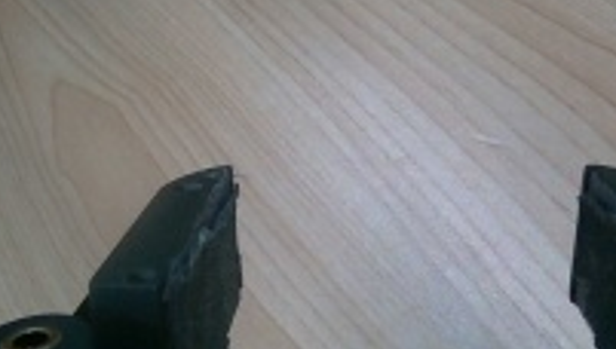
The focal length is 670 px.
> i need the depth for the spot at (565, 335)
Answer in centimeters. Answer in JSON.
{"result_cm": 14.0}
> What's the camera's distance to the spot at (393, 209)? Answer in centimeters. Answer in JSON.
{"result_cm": 16.4}
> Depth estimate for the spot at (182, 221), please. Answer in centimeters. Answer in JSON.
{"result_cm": 8.1}
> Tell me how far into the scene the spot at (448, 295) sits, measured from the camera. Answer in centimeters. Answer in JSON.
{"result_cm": 15.0}
